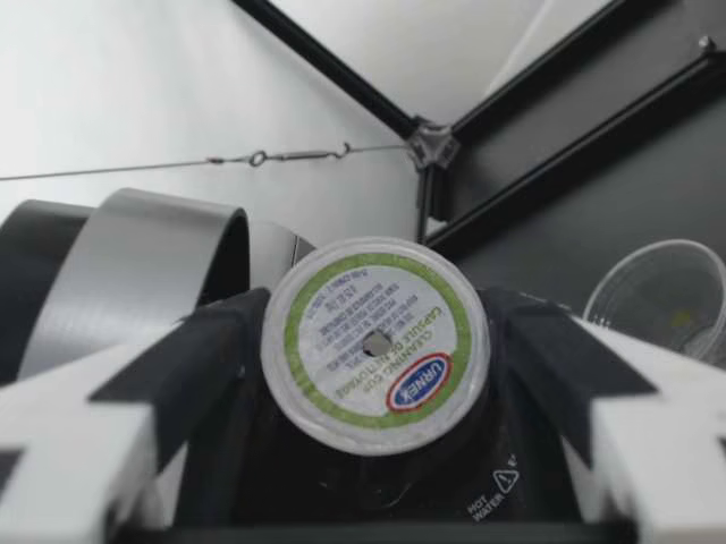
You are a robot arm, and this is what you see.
**Give the depth of the point at [210, 158] relative to the camera. A rough figure will do. Tell me briefly.**
Its depth is about 67 cm.

**camera-to-point at [433, 73] minus camera-to-point at [629, 176]? A rough figure will do. Tell me briefly.**
I'd say 28 cm.

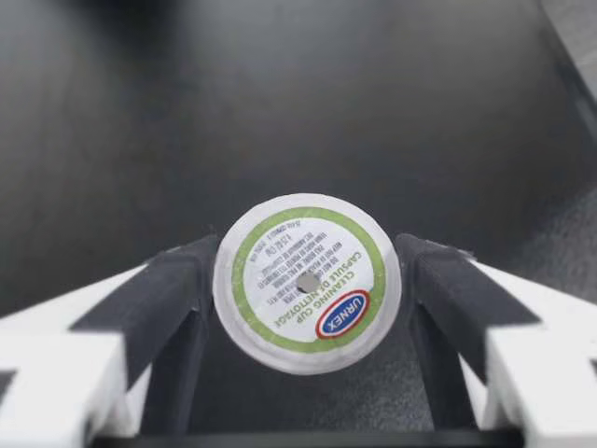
**Give the depth of the point at [274, 65] relative to the camera. A rough figure will do. Tell me briefly.**
Its depth is about 38 cm.

**camera-to-point at [336, 106] minus camera-to-point at [85, 211]? A rough figure will do. Tell me briefly.**
I'd say 5 cm.

